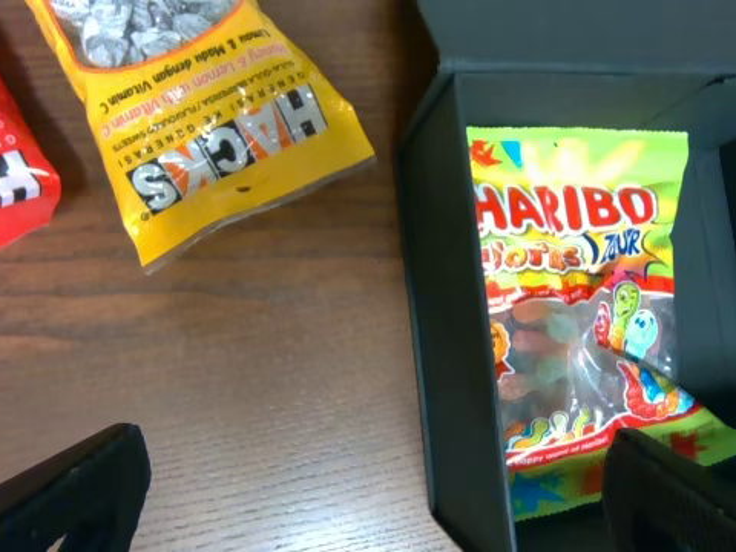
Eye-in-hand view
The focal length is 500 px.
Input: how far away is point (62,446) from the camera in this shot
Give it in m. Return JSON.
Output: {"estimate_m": 0.211}
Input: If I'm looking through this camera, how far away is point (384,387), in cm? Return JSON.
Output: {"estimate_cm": 23.9}
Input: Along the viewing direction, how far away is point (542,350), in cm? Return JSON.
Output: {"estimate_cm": 22.1}
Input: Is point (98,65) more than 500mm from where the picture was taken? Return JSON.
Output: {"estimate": false}
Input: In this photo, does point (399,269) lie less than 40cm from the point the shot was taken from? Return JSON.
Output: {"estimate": true}
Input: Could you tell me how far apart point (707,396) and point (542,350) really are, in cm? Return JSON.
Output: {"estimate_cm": 12.0}
